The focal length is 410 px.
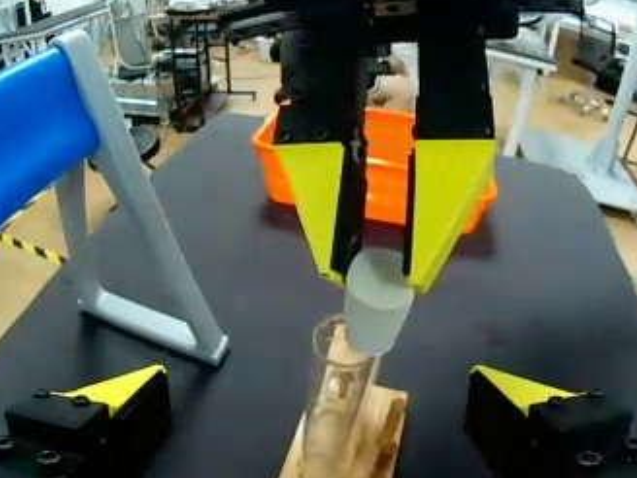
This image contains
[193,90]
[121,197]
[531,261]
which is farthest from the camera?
[193,90]

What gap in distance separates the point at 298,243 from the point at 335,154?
1.162 feet

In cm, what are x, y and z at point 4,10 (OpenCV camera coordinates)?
(-347.4, -247.7, 303.1)

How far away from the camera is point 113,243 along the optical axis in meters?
0.45

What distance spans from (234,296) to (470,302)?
0.24 m

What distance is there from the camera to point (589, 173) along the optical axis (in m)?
2.01

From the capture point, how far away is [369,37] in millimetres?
130

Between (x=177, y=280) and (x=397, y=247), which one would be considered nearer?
(x=177, y=280)

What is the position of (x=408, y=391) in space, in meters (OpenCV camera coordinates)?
(0.077, 0.130, 0.330)

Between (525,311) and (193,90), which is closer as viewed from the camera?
(525,311)

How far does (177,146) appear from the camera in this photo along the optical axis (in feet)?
7.36

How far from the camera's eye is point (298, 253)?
45.6 cm

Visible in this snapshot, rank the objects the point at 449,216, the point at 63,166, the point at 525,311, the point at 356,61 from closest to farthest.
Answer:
the point at 449,216 → the point at 356,61 → the point at 63,166 → the point at 525,311

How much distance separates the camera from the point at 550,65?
1.40m

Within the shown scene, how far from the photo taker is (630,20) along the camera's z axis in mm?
3408

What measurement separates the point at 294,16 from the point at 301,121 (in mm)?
45

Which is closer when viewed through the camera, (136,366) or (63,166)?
(63,166)

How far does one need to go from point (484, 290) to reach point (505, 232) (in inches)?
4.73

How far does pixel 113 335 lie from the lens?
1.166ft

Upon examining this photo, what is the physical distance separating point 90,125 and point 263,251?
269 millimetres

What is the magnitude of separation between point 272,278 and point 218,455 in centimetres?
19.6

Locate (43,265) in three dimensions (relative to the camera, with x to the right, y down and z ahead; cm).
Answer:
(-114.8, 12.2, 145.2)

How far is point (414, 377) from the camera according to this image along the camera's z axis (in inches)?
13.38
